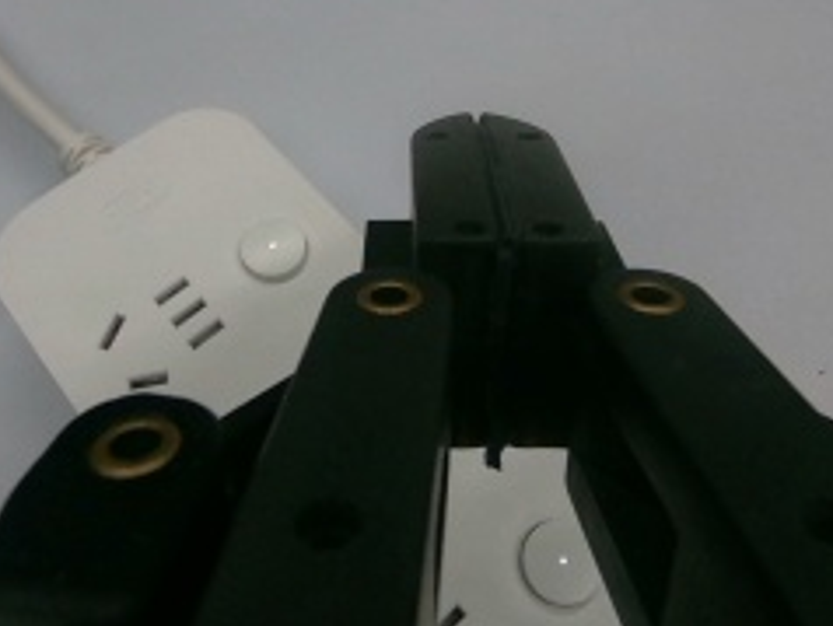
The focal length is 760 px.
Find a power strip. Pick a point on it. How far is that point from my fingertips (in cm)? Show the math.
Where the fingertips would meet: pixel (488, 227), depth ≈ 11.2 cm
Power strip: pixel (169, 264), depth ≈ 16.2 cm
Forward = object depth - fingertip depth = 16.2 - 11.2 = 5.0 cm
Right of the fingertips ≈ -6.3 cm
Down from the fingertips ≈ 0.9 cm
Distance = √(forward² + right² + down²) = √(5.0² + (-6.3)² + 0.9²) = 8.1 cm
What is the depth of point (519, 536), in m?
0.141
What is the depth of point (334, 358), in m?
0.068
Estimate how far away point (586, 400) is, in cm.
8.0
